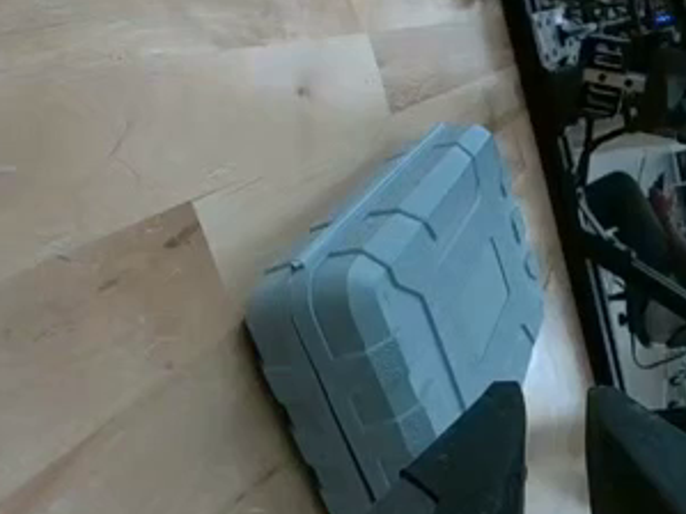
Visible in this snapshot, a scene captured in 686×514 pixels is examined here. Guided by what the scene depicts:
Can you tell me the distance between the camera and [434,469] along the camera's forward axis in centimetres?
7.4

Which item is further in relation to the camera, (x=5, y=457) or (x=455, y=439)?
(x=5, y=457)

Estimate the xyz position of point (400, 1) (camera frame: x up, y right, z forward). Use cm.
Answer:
(14.9, 3.5, 44.1)

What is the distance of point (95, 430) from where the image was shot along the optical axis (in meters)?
0.200

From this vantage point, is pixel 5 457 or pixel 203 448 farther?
pixel 203 448

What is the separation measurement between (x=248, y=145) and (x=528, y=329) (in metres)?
0.170

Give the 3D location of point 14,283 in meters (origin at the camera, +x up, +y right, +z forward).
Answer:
(-0.006, -0.075, 0.189)

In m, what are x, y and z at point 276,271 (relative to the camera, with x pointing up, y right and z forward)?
(-0.005, -0.021, 0.263)

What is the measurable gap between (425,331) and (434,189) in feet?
0.210

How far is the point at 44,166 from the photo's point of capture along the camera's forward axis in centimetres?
20.3

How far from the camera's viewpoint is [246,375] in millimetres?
257

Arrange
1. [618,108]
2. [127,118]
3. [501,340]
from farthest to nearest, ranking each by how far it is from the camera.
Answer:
[618,108] > [501,340] > [127,118]

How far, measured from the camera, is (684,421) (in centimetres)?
71.8

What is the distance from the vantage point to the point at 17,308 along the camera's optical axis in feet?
0.617

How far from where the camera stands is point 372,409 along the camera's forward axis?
0.249 meters

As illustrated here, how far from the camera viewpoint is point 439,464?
0.076 meters

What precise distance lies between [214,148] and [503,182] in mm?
172

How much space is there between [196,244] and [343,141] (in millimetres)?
120

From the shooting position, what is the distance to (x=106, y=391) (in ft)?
0.673

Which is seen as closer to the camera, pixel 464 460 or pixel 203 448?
pixel 464 460

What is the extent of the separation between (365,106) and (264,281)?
0.143 m

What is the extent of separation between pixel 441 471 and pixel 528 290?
315 millimetres

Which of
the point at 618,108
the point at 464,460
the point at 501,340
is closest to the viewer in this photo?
the point at 464,460
